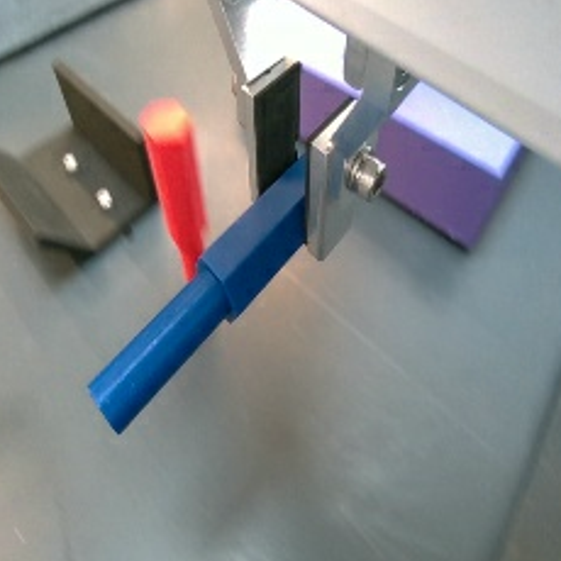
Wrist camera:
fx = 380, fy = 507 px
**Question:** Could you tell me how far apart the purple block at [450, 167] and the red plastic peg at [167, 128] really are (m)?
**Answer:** ~0.180 meters

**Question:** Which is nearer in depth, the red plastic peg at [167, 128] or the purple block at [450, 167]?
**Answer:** The red plastic peg

